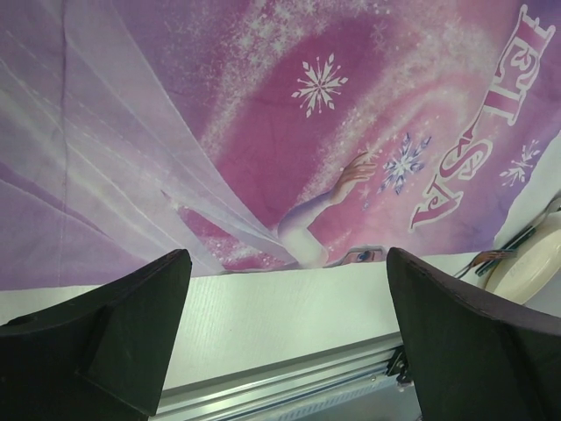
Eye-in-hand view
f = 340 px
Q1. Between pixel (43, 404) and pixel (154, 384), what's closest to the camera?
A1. Pixel (43, 404).

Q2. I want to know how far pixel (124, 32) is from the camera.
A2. Approx. 7.2 inches.

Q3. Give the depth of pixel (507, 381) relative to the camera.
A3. Approx. 2.6 inches.

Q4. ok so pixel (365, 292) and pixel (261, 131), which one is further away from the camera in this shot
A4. Pixel (365, 292).

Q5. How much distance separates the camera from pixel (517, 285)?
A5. Approx. 26.2 inches.

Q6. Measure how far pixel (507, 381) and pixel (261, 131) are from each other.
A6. Approx. 8.4 inches.

